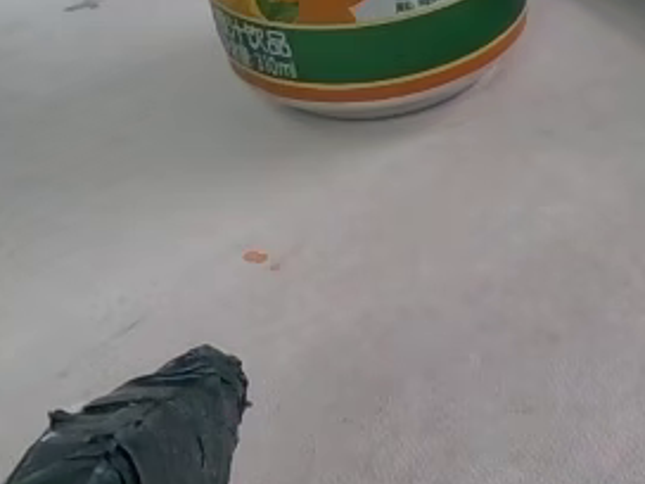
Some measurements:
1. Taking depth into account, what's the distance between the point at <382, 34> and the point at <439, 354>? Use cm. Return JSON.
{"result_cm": 6.6}
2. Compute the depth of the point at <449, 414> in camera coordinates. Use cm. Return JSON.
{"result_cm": 13.3}
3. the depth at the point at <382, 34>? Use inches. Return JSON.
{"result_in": 7.0}
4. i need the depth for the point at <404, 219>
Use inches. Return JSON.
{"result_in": 6.6}
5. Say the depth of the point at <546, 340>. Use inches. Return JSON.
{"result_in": 5.5}
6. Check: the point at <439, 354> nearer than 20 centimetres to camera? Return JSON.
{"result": true}
